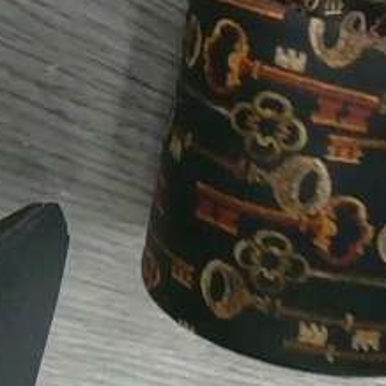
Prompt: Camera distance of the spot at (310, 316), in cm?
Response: 12.8 centimetres

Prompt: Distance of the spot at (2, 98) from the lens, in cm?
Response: 14.9 centimetres

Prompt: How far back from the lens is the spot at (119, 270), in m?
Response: 0.176 metres

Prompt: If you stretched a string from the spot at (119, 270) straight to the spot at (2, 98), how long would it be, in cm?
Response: 4.9 centimetres

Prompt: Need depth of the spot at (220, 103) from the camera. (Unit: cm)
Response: 12.3 centimetres

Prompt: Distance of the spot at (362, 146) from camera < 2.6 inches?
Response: no

